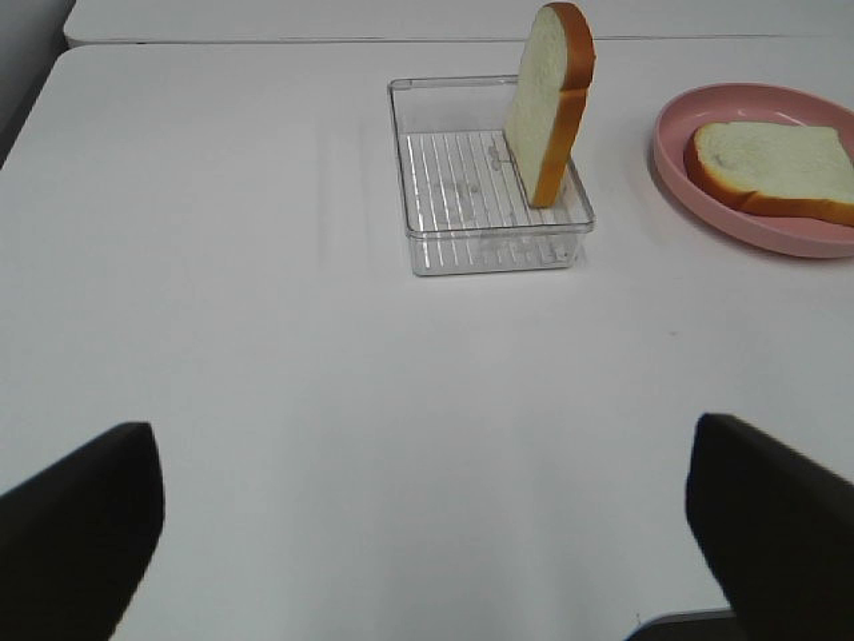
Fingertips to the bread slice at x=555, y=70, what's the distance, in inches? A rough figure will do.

16 in.

